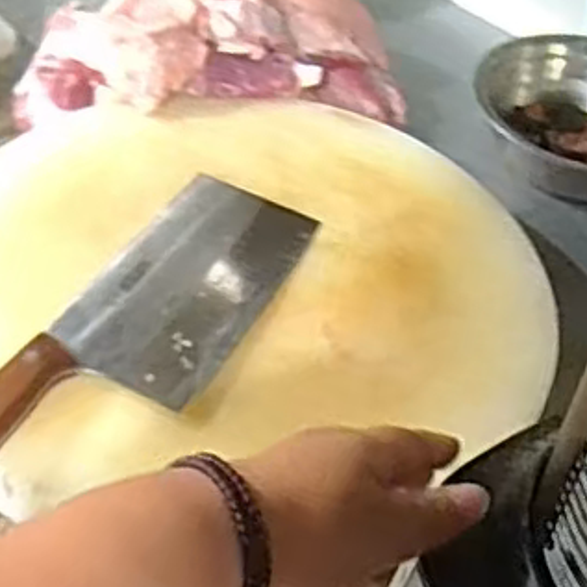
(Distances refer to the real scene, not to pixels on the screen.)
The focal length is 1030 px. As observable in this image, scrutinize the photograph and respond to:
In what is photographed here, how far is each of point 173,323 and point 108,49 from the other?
271mm

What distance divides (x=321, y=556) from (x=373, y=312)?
1.145 feet

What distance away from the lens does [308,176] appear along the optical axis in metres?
0.765

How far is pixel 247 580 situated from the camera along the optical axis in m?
0.324

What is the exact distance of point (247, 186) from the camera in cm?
75.2

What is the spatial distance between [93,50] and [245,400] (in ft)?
1.135

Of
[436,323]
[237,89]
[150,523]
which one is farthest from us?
[237,89]

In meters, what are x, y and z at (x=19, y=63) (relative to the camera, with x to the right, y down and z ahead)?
(-0.244, -0.204, 0.901)

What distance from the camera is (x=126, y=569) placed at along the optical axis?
284 millimetres

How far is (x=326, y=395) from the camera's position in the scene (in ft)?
2.045

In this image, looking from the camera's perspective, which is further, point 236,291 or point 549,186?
point 549,186

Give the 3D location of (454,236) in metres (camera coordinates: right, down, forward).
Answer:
(0.113, -0.040, 0.729)

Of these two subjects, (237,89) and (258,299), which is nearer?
(258,299)

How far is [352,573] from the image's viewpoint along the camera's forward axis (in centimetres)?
33.8

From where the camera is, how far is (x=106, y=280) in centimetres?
65.3

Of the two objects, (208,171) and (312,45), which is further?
(312,45)

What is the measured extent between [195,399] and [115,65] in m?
0.313

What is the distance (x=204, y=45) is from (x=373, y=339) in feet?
1.008

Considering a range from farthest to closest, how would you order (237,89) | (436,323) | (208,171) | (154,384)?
(237,89)
(208,171)
(436,323)
(154,384)

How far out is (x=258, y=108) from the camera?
81.3 cm

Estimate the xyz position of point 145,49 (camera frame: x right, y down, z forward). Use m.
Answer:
(-0.116, -0.191, 0.796)

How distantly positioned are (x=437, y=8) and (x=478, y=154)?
0.821 feet

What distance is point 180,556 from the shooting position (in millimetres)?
299
